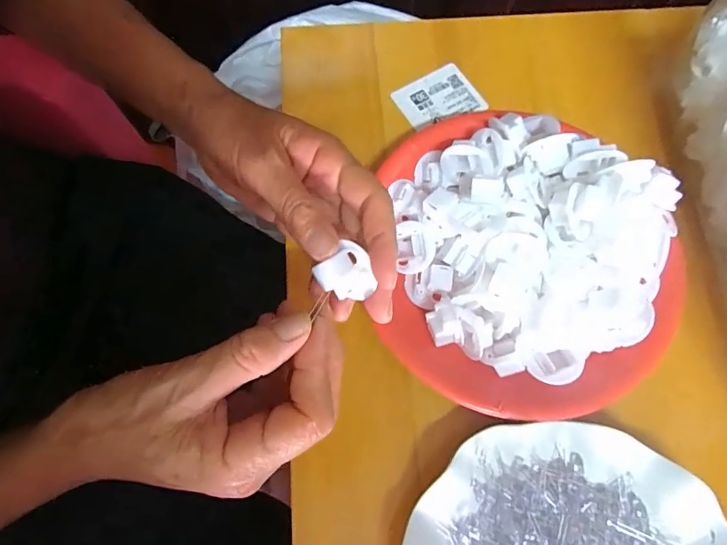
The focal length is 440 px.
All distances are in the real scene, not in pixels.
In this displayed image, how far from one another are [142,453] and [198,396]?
3.2cm

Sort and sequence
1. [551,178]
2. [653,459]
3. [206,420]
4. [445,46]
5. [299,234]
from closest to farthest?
[206,420] → [299,234] → [653,459] → [551,178] → [445,46]

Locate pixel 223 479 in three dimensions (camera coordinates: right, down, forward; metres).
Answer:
(-0.056, 0.083, 0.176)

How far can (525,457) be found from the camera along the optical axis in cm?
24.7

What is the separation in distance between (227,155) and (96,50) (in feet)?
0.472

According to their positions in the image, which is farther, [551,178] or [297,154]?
[551,178]

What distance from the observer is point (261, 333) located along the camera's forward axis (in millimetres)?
188

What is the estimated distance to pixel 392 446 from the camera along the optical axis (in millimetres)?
269

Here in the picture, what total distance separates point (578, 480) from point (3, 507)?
290 mm

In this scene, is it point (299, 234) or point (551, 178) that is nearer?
point (299, 234)

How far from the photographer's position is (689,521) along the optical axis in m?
0.241

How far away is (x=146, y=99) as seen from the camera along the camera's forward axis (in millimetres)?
272

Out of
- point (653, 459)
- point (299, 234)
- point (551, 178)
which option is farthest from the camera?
point (551, 178)

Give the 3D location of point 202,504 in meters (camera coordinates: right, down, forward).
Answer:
(-0.165, 0.237, 0.447)

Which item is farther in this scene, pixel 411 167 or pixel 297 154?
pixel 411 167

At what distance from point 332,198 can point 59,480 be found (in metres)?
0.187

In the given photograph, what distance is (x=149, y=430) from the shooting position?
0.178 metres

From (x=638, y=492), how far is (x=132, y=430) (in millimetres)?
259

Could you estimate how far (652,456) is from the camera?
24.7 cm

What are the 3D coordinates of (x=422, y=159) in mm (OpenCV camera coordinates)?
(38, -76, 297)

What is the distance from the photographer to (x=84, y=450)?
18.3 cm

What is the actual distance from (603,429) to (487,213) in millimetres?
136

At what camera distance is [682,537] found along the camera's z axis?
0.241 m
